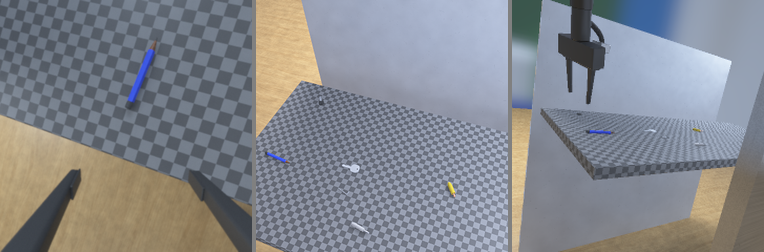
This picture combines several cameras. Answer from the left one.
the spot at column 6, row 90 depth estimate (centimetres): 28
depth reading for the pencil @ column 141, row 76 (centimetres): 24
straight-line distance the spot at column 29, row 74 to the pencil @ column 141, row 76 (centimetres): 17
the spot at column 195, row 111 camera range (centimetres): 23
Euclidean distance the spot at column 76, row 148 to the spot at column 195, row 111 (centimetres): 106
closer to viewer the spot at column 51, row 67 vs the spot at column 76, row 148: spot at column 51, row 67
